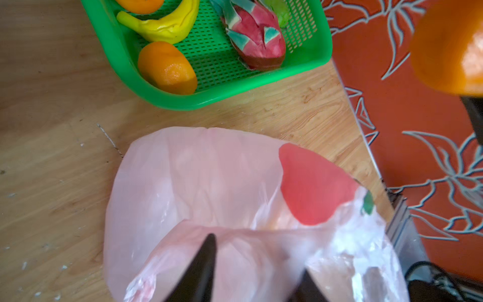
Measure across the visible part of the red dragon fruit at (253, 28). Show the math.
True size ≈ 8.4 cm
Edges: (231, 40), (276, 17)
Size in the image = √((276 − 231)² + (40 − 17)²) = 51 px
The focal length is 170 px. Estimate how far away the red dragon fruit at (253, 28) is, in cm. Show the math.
Depth = focal length × true size / size in the image = 170 × 8.4 / 51 = 28.0 cm
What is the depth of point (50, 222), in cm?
19.1
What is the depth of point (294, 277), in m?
0.066
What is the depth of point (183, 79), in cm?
21.6
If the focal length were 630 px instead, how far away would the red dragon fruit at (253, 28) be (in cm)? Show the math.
Depth = focal length × true size / size in the image = 630 × 8.4 / 51 = 103.8 cm
